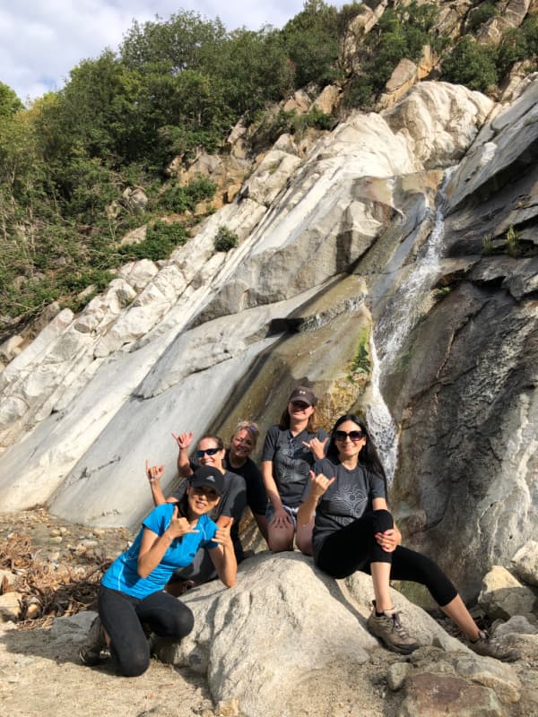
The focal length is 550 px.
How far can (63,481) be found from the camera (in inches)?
510

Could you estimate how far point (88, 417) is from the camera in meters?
14.4

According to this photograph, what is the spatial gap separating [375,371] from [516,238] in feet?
11.0

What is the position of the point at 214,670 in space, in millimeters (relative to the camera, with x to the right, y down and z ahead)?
(-374, 2156, 3795)

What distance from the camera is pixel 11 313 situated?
22.2m

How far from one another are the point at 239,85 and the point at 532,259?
24.8 meters

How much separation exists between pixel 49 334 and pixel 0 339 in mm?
3770

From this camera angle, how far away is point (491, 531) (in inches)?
241

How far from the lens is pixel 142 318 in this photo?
60.2ft

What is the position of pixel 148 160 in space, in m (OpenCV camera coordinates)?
(-6.27, -10.28, 28.61)

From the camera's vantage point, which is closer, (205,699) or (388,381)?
(205,699)

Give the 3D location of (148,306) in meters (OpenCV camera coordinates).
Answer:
(-4.10, -1.75, 18.72)

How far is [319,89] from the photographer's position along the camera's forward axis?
29109 mm

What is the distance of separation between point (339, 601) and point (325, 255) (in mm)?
10739

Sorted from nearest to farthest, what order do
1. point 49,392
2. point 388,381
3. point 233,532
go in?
1. point 233,532
2. point 388,381
3. point 49,392

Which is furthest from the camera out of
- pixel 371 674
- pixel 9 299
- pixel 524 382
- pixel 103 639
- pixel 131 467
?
pixel 9 299

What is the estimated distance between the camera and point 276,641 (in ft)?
12.5

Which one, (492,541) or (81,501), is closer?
(492,541)

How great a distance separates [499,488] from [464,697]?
12.7 ft

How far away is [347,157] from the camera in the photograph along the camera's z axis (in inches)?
757

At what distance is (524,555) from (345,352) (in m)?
5.11

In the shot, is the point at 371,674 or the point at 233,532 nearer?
the point at 371,674

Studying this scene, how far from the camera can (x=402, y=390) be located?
348 inches
